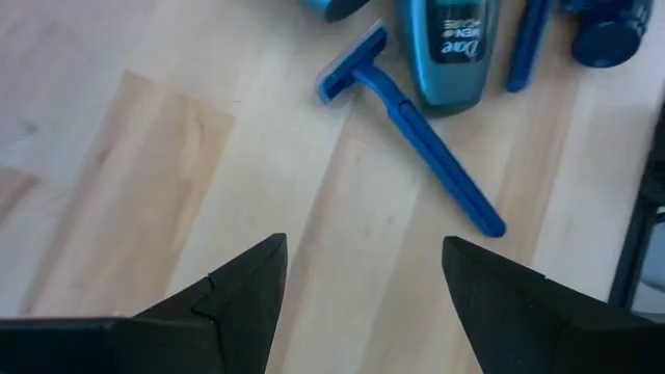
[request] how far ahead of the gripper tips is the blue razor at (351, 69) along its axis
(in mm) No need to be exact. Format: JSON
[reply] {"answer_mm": 52}
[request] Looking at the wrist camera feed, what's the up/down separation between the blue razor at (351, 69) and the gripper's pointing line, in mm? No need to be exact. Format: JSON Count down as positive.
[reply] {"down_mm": -55}
